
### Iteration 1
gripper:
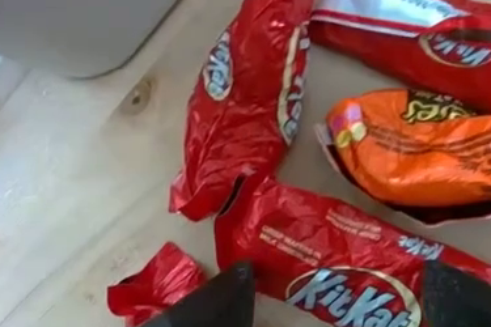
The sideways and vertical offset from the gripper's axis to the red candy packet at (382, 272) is 11 mm to the right and 2 mm up.

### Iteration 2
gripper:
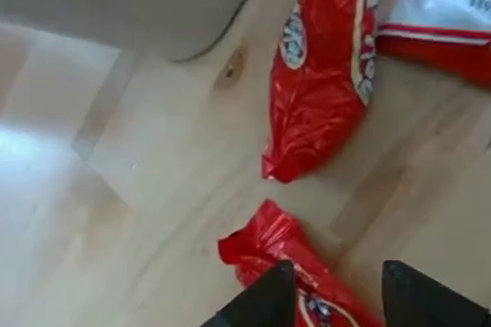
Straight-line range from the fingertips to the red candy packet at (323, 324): 24 mm.
